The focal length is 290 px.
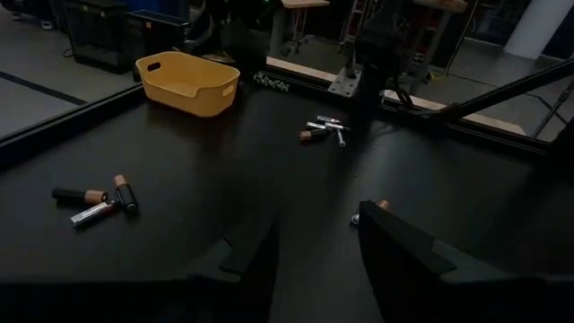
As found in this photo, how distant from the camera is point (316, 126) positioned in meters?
0.490

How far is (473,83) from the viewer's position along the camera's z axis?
337.8 centimetres

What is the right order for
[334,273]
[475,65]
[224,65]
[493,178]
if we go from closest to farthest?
[334,273] < [493,178] < [224,65] < [475,65]

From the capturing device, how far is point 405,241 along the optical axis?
7.2 cm

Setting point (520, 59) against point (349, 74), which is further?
point (520, 59)

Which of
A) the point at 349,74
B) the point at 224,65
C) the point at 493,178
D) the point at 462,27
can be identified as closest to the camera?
the point at 493,178

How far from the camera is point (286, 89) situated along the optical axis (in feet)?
1.983

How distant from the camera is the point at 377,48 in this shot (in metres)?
0.514

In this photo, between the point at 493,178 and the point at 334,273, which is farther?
the point at 493,178

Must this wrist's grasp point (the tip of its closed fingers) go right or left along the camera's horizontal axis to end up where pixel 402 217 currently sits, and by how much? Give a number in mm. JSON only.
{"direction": "right", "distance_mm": 128}

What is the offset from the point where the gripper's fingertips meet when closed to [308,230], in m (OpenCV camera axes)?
(0.012, 0.052, 0.205)

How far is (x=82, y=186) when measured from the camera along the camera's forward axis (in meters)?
0.315

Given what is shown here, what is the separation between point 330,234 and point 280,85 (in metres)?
0.382

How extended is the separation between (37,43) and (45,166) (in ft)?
10.530

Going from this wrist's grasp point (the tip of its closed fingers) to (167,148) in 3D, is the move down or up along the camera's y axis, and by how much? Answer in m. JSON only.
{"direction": "up", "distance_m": 0.040}

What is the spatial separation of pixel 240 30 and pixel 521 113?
343.2 cm

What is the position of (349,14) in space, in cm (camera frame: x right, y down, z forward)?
(66.0, -163.1, 315.9)

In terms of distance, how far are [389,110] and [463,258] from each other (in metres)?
0.553

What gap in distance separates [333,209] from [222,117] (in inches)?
9.73

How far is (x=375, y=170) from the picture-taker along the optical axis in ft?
1.400

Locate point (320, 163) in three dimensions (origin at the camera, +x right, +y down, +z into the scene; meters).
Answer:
(0.045, 0.000, 0.419)

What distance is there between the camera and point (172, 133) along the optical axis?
1.385 ft

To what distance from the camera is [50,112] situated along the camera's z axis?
180.4 cm

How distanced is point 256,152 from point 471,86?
3.666 metres

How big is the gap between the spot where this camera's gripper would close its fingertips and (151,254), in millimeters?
214

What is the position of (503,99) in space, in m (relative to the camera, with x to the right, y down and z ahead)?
(0.377, -0.114, 0.504)

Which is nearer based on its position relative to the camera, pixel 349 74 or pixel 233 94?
pixel 233 94
